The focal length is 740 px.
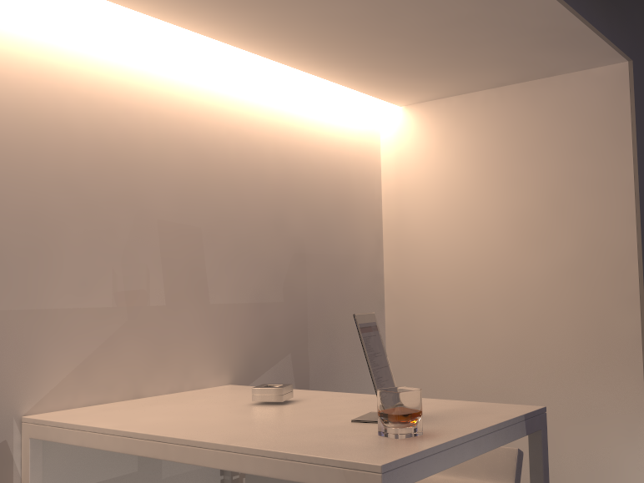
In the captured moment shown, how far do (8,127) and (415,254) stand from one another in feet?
7.81

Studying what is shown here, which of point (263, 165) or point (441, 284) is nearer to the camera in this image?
point (263, 165)

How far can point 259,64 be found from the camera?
3678 millimetres

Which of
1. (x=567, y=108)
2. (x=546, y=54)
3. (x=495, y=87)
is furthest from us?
(x=495, y=87)

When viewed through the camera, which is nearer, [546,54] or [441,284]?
[546,54]

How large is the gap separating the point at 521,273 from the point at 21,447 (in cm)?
252

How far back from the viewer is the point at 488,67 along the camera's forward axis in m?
3.68

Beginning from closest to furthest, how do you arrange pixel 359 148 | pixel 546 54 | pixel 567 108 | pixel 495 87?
pixel 546 54 < pixel 567 108 < pixel 495 87 < pixel 359 148

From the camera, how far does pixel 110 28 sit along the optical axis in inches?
118

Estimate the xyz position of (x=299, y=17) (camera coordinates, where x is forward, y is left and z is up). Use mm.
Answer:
(2996, 88, 899)

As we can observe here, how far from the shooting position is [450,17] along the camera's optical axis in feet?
9.84

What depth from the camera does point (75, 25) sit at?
113 inches

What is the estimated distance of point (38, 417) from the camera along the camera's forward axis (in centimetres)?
257

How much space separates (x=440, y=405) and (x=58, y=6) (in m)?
2.03

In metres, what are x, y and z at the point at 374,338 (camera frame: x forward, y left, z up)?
(2.36, -0.17, -0.31)

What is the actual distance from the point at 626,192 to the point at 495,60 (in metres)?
0.91

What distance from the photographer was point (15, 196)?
8.67ft

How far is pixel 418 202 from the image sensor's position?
431 cm

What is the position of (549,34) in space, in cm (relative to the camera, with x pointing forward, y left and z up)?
(321, -100, 91)

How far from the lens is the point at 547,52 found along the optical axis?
11.3 feet

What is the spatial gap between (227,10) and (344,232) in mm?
1579

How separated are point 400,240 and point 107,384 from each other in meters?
2.05
